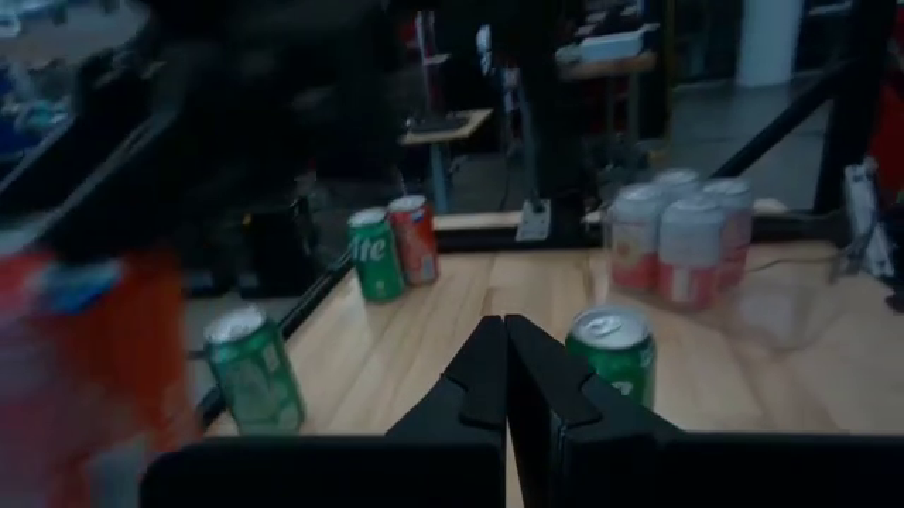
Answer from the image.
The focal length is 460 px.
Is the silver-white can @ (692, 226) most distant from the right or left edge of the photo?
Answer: Left.
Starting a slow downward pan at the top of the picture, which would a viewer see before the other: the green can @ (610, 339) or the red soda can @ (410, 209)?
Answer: The red soda can.
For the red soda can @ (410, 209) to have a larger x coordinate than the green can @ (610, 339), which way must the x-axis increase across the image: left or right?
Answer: Left.
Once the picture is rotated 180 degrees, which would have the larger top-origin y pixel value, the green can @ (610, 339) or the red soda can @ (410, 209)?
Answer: The red soda can.
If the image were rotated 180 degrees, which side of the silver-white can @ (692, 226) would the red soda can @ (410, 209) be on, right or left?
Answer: Right.
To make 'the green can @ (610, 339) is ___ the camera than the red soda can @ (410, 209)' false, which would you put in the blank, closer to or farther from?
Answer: Farther from.
